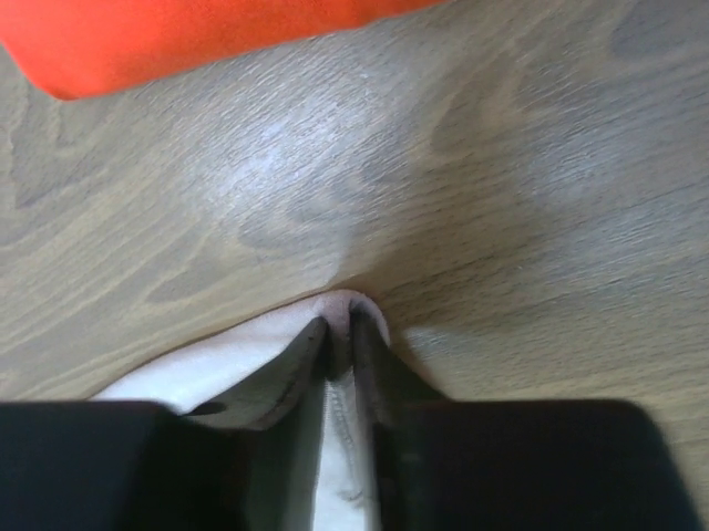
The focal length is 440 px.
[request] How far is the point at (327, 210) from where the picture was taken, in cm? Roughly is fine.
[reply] 14 cm
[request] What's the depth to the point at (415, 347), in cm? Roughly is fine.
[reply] 16 cm
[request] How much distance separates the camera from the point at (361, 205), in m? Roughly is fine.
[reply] 0.14 m
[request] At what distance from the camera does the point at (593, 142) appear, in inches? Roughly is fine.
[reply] 4 in
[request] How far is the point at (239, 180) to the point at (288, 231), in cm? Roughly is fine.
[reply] 2 cm
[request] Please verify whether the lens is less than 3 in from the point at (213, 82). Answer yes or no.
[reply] no
